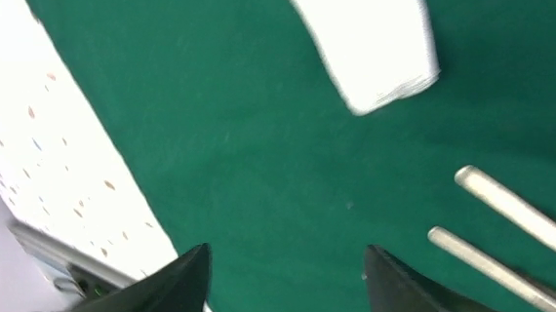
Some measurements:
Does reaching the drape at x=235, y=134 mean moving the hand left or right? left
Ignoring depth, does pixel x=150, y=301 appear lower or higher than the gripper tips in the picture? lower
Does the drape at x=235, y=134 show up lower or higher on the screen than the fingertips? higher
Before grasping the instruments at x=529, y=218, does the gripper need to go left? no
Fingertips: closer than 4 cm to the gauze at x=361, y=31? no
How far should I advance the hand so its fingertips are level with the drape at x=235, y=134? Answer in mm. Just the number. 113
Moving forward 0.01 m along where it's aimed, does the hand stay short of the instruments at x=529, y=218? yes
